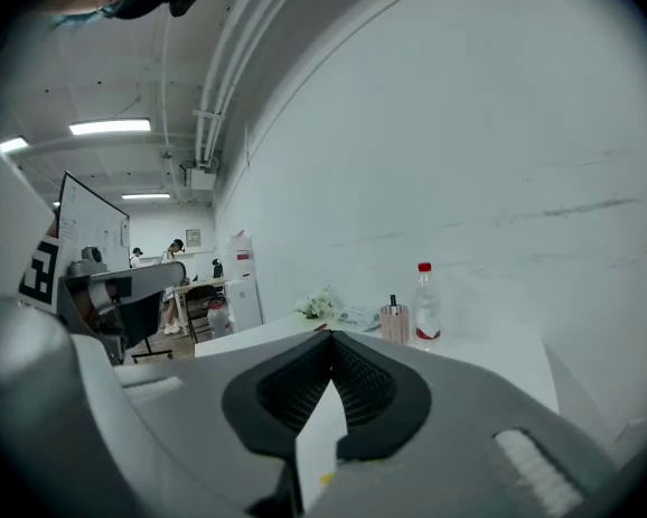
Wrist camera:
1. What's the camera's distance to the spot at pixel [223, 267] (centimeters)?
380.8 cm from the camera.
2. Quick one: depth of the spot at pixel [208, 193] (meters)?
I'd say 3.897 m.
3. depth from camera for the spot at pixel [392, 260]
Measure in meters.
I'd say 0.530 m.
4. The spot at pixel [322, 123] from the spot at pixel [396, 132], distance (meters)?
The distance is about 0.429 m.
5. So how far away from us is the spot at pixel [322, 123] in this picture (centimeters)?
68.5 cm, roughly.
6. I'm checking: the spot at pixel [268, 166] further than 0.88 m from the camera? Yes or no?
yes
